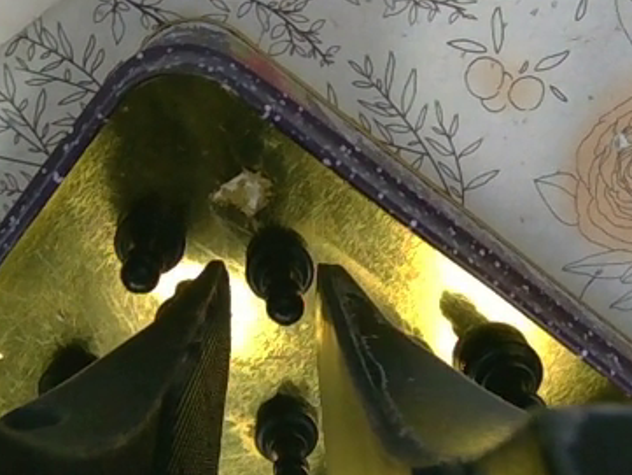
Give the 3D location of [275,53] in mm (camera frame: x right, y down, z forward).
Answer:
(-9, -40, 163)

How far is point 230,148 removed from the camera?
165 millimetres

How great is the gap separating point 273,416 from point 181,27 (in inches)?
3.78

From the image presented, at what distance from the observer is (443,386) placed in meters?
0.088

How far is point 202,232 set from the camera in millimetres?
172

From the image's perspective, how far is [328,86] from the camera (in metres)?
0.168

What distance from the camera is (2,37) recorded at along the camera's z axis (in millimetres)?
153

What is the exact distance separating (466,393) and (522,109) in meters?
0.105

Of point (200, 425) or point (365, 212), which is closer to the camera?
point (200, 425)

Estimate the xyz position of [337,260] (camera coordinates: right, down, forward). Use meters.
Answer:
(0.005, 0.005, 0.179)

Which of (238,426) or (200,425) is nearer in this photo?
(200,425)

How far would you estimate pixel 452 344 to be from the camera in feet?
0.629

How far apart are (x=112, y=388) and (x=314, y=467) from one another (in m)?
0.121

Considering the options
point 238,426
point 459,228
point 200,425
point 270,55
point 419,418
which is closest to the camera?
point 419,418

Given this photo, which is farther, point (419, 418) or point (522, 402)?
point (522, 402)

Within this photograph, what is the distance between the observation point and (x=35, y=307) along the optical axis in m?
0.177

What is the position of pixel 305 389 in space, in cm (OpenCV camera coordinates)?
(-0.3, 3.7, 19.1)

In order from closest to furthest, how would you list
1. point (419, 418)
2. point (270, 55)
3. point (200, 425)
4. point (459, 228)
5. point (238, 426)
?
point (419, 418) → point (200, 425) → point (459, 228) → point (270, 55) → point (238, 426)

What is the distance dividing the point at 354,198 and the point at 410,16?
4.2 centimetres

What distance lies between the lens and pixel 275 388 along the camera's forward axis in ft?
0.624

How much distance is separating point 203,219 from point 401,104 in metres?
0.052

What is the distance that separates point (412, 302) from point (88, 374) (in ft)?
0.352

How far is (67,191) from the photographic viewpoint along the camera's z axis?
0.165 m
